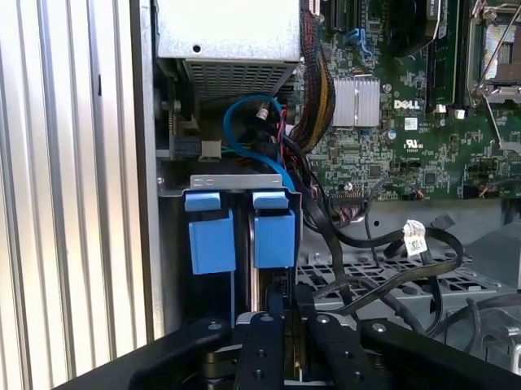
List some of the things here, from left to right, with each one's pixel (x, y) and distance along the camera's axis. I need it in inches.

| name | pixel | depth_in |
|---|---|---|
| blue plastic drive caddy | [212, 242] | 6.2 |
| blue cable | [228, 133] | 8.5 |
| silver heat sink | [230, 49] | 5.5 |
| blue plastic drive caddy | [274, 244] | 6.3 |
| black cable | [313, 210] | 7.9 |
| multicolored wire bundle | [319, 103] | 8.4 |
| silver heat sink | [357, 98] | 11.4 |
| black cooling fan | [414, 24] | 9.5 |
| black cable | [426, 258] | 9.7 |
| green motherboard | [448, 156] | 12.4 |
| black cable | [472, 345] | 7.6 |
| black cable | [506, 300] | 8.2 |

